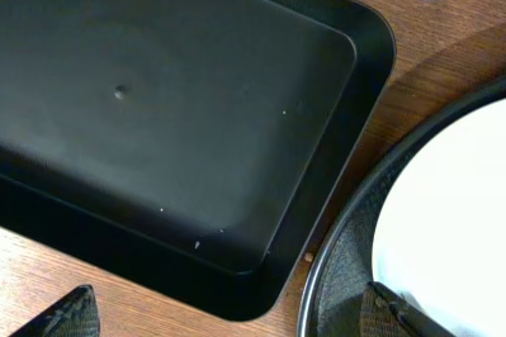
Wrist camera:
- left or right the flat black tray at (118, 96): Left
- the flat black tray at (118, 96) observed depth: 256 millimetres
